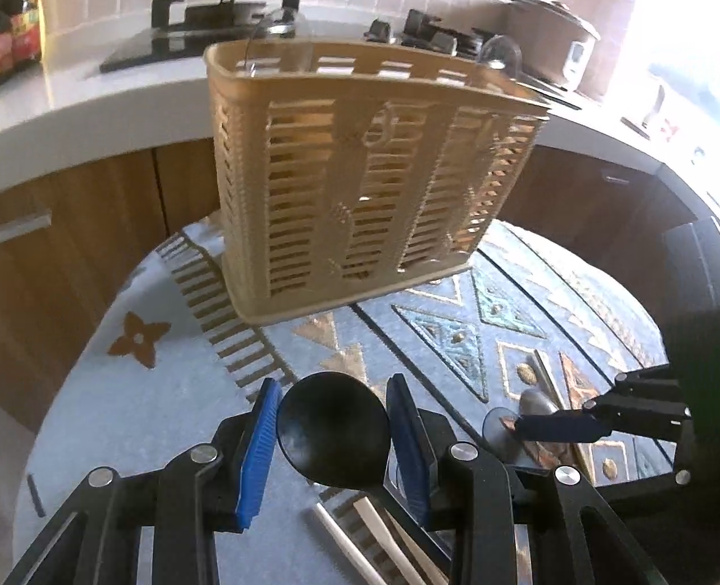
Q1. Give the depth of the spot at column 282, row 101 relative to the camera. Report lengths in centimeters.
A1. about 10.6 cm

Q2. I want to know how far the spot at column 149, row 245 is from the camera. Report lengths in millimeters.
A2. about 285 mm

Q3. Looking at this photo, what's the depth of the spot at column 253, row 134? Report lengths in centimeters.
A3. about 11.3 cm

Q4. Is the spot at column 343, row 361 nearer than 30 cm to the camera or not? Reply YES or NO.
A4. YES

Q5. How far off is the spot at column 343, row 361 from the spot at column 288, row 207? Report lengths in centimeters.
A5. about 9.5 cm

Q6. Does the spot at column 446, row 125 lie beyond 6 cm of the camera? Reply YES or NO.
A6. YES

